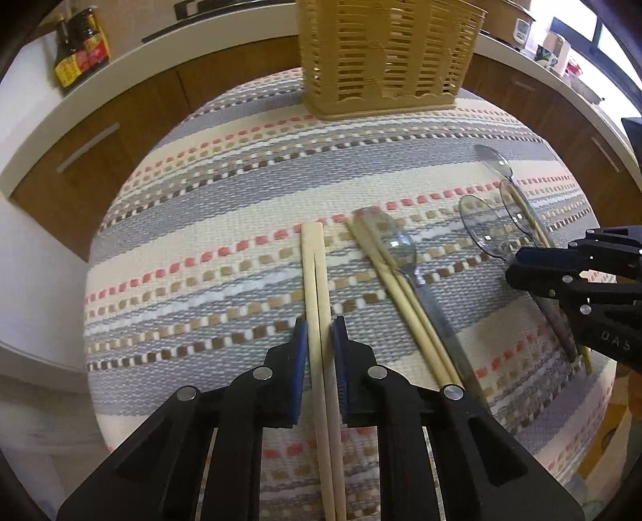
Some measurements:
point <261, 138> vs the round tabletop at <180, 224> nearer camera	the round tabletop at <180, 224>
camera depth of the slatted basket at <385, 60>	15.2 centimeters
Distance (the slatted basket at <385, 60>, the round tabletop at <180, 224>)	21.6 centimeters
measured depth of point <369, 74>	16.5 centimeters
point <443, 116>/point <177, 231> farther from lens	point <443, 116>
